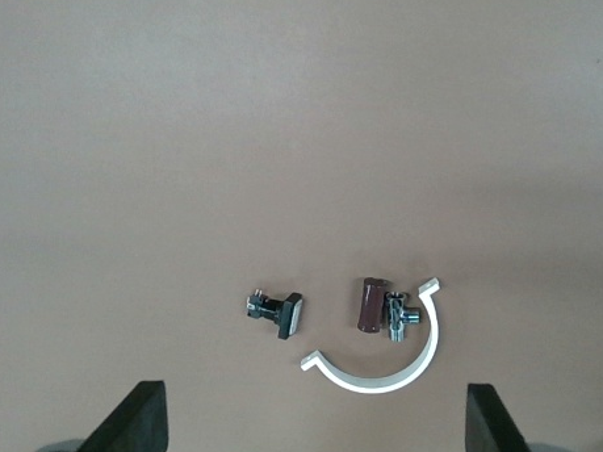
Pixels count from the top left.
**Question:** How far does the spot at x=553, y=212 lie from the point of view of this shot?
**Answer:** 57.1cm

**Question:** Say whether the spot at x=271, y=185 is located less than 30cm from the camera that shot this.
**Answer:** no

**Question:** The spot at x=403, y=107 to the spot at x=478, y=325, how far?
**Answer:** 28.1cm

